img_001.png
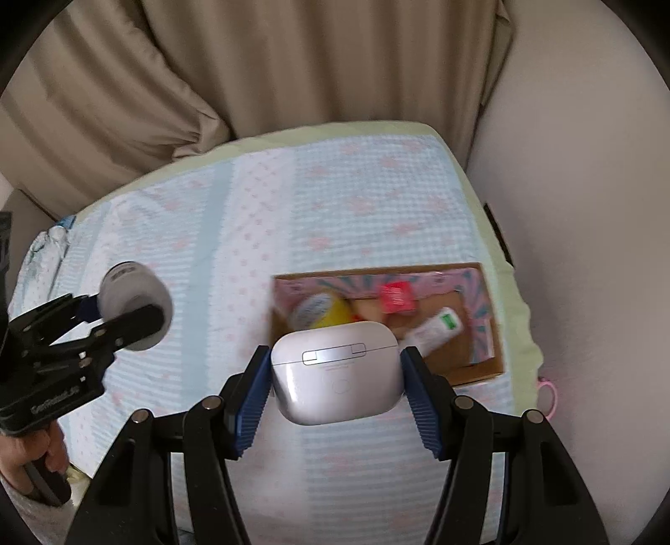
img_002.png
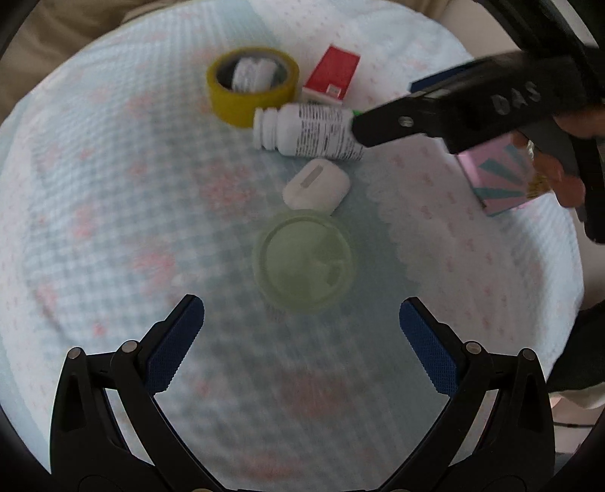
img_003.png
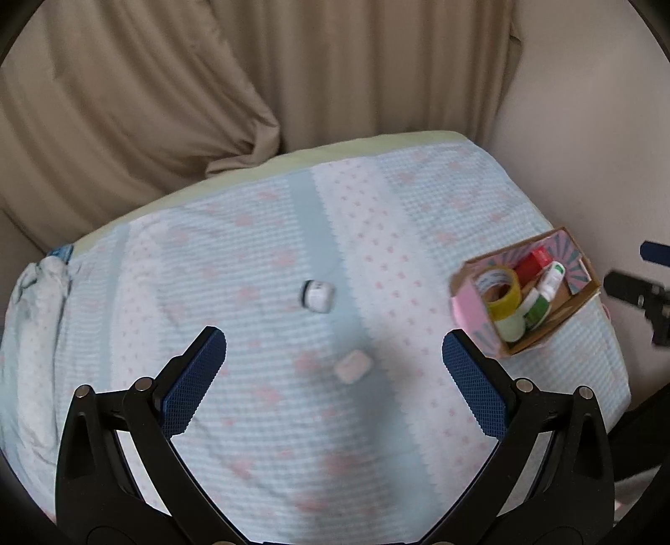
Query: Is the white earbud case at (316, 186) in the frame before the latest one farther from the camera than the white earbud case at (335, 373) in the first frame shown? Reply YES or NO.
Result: YES.
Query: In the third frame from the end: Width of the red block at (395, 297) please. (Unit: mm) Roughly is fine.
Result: Around 49 millimetres.
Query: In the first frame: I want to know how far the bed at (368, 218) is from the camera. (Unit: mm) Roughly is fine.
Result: Around 512 millimetres.
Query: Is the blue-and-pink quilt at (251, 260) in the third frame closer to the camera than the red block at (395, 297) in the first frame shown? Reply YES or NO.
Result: NO.
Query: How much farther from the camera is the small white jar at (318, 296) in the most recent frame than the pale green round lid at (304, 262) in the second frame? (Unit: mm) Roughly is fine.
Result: 271 millimetres.
